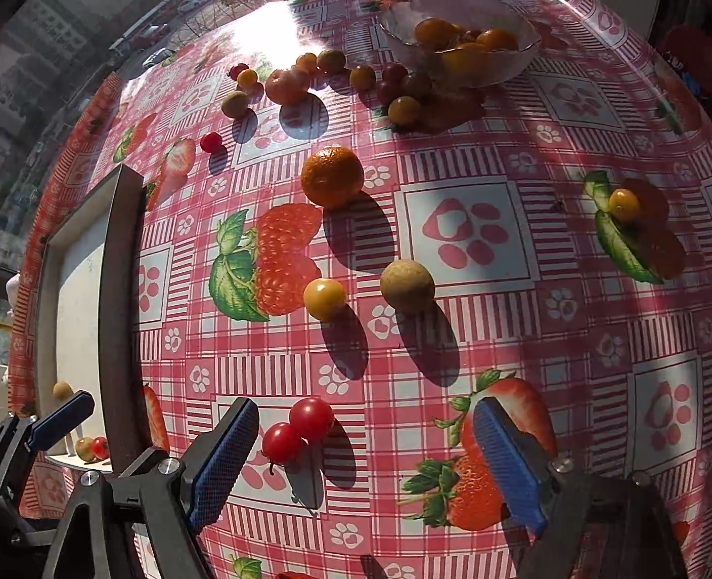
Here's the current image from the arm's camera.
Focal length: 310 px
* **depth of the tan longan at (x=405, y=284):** 14.5 cm
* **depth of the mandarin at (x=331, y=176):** 16.5 cm
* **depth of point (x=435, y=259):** 16.7 cm
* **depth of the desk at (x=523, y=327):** 14.5 cm
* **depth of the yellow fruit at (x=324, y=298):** 15.8 cm
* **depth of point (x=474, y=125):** 18.6 cm
